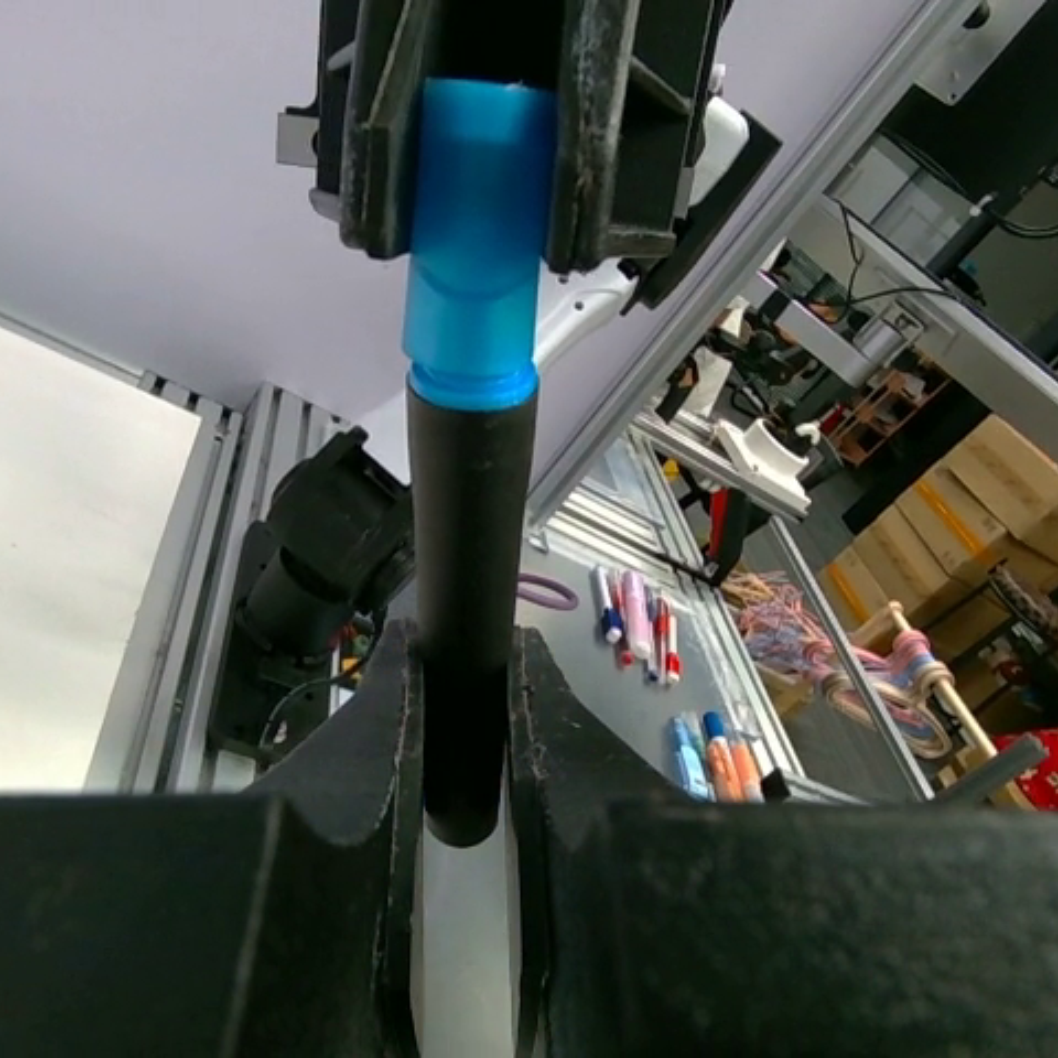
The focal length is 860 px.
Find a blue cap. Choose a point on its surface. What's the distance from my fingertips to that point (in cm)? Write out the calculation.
Where the fingertips would meet: pixel (477, 649), depth: about 14.9 cm
Blue cap: pixel (488, 133), depth: about 8.7 cm
Forward = object depth - fingertip depth = 8.7 - 14.9 = -6.2 cm
Right of the fingertips: about 0.2 cm
Down from the fingertips: about -6.0 cm
Straight-line distance = sqrt(forward^2 + right^2 + down^2) = sqrt((-6.2)^2 + 0.2^2 + (-6.0)^2) = 8.6 cm
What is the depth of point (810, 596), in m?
2.25
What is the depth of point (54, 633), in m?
0.47
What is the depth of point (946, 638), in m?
3.45
